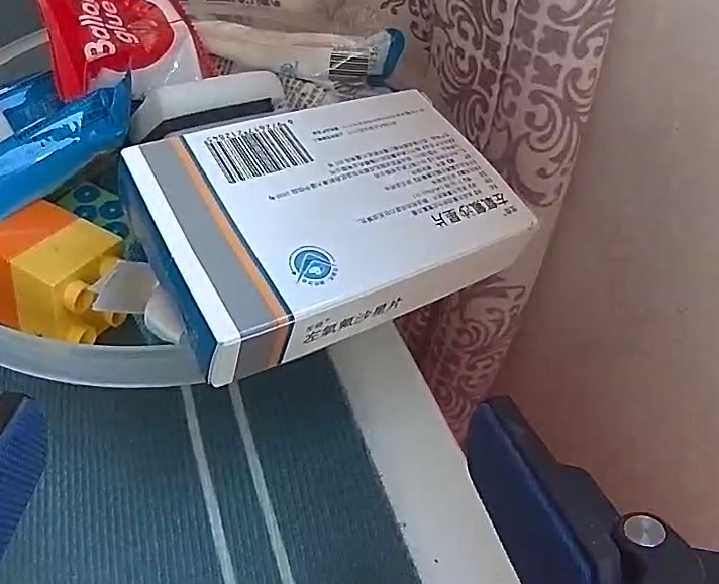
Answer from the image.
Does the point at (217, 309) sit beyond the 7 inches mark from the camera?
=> No.
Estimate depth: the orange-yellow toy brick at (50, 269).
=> 6.4 inches.
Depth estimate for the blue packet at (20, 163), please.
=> 6.8 inches.
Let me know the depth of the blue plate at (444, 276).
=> There isn't a blue plate in this view.
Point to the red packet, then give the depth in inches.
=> (101, 32), 7.8 inches
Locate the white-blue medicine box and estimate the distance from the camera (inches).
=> (313, 224), 5.9 inches
